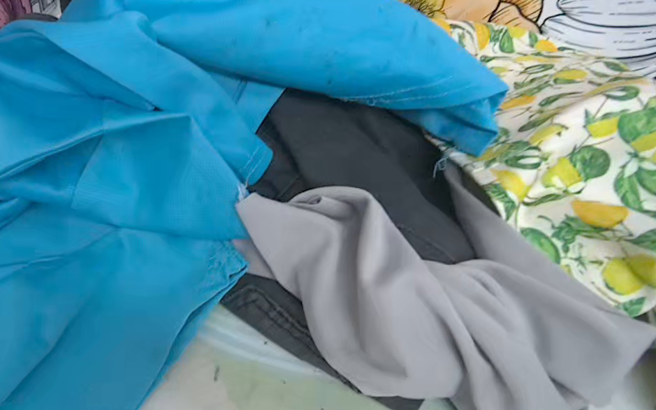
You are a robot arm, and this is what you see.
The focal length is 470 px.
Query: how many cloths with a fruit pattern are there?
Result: just one
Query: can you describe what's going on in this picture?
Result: several pieces of cloth are lying in a loose, crumpled pile on a pale surface. there's a bright blue one on the left, black and grey ones in the middle, and a white one printed with lemons and green leaves on the right. part of some drawn artwork shows along the top edge.
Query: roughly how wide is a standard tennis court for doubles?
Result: a doubles tennis court is about 11 metres (36 feet) wide.
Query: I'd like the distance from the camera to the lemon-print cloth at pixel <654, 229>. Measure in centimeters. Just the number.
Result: 27.4
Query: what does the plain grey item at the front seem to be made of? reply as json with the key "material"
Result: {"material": "fabric"}
